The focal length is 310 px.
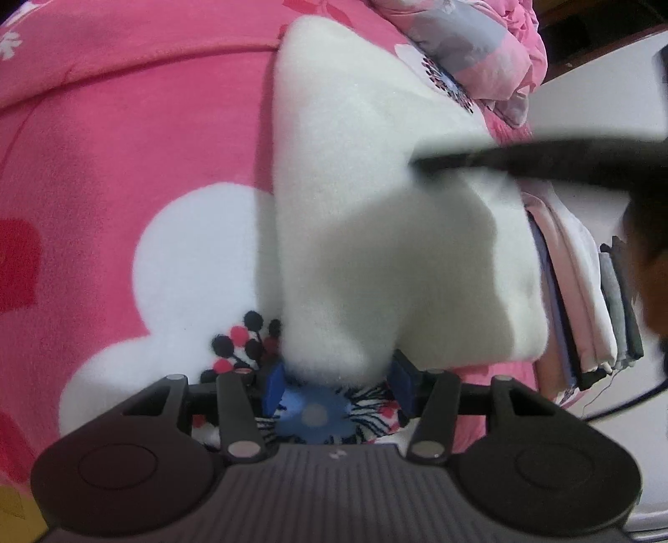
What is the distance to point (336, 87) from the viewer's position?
0.159 metres

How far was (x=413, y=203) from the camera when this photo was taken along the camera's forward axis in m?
0.155

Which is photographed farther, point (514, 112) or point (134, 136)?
point (514, 112)

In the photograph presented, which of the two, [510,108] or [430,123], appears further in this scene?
[510,108]

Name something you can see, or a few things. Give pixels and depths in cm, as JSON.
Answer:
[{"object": "white cloth", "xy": [376, 200], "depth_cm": 14.6}, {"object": "pink flowered blanket", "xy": [125, 167], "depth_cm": 11.4}]

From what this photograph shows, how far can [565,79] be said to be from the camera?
3.689 ft

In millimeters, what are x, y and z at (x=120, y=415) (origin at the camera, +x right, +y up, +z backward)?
(-59, -35, -65)

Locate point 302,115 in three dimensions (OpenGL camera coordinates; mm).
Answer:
(-19, 94, -150)

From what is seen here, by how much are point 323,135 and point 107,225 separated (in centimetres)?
11.3

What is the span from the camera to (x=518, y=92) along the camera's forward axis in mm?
451

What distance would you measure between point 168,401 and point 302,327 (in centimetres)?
6.4

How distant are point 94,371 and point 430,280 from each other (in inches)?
6.29

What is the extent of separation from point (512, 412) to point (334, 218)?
106 mm

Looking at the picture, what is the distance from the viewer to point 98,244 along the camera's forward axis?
10.2 centimetres

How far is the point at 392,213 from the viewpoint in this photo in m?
0.148

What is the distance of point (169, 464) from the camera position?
5.1 cm

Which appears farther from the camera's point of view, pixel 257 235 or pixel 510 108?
pixel 510 108

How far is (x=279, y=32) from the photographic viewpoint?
0.202 meters
